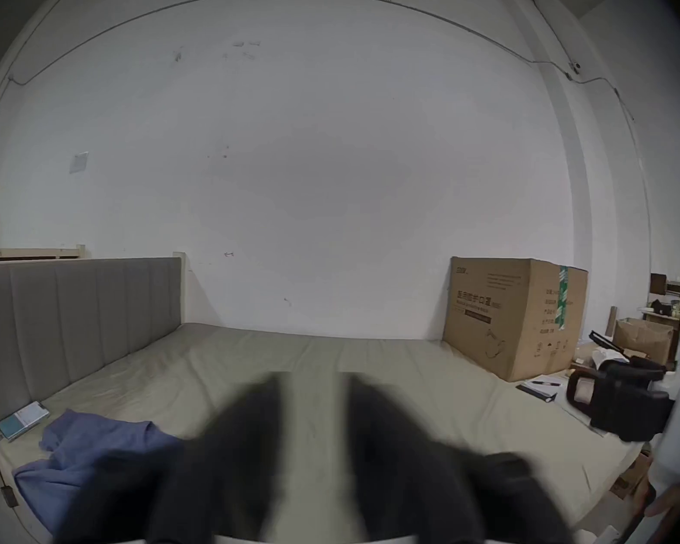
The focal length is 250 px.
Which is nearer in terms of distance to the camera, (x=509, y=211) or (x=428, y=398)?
(x=428, y=398)

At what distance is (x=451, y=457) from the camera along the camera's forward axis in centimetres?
41.2

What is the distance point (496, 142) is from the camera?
138.4 centimetres

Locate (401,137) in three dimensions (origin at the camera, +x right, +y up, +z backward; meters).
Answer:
(0.379, 0.796, -1.297)

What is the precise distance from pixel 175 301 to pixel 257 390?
0.741m

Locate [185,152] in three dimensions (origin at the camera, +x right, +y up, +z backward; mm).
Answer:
(-884, 701, -1122)

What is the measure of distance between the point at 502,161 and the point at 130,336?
7.607ft

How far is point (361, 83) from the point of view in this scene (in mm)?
1246

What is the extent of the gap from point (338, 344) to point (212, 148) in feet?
4.158

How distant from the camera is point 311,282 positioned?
1.271 m

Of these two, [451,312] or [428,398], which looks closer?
[428,398]

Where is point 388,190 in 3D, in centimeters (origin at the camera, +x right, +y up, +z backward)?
(27.6, 45.1, -130.3)

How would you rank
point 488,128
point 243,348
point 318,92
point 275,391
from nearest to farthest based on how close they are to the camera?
1. point 275,391
2. point 243,348
3. point 318,92
4. point 488,128

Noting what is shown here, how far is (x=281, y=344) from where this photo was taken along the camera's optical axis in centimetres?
106.4

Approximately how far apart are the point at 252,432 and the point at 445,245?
1.328 metres

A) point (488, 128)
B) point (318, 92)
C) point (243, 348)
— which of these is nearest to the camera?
point (243, 348)

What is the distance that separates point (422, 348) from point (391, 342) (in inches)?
6.71

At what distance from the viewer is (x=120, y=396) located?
0.410 meters

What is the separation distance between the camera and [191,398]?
520mm

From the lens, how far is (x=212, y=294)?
3.931 ft

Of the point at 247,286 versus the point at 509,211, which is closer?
the point at 247,286

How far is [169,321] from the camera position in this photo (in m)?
0.980

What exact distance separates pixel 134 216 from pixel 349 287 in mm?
1347
